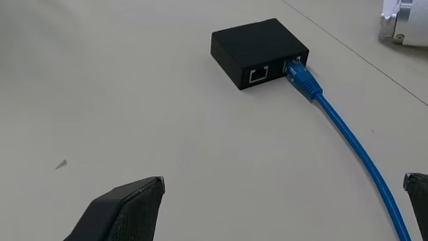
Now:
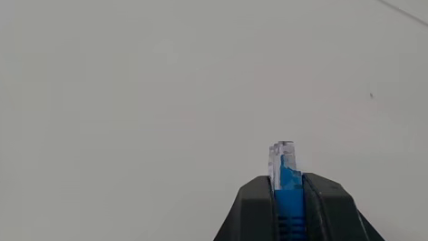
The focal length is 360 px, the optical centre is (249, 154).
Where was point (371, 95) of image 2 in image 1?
[370, 134]
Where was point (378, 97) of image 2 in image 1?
[374, 135]
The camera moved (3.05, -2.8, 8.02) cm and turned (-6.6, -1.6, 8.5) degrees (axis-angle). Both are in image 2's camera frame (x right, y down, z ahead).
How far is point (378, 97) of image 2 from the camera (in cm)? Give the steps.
Match in image 1: (374, 135)
Lens distortion: small
With the camera's turn undone = (374, 135) rotated by (6.6, 1.6, -8.5) degrees = (380, 73)
Disparity in y = 73 − 97 = -24 px
Pixels from centre = 73 − 154 = -81 px
Depth = (focal length × move down − pixels from centre × move ahead) / disparity = (360 × (-2.8) − (-81) × 8.02) / (-24) = (-1008 − (-649.62)) / (-24) = -358.38 / (-24) = 14.9 cm
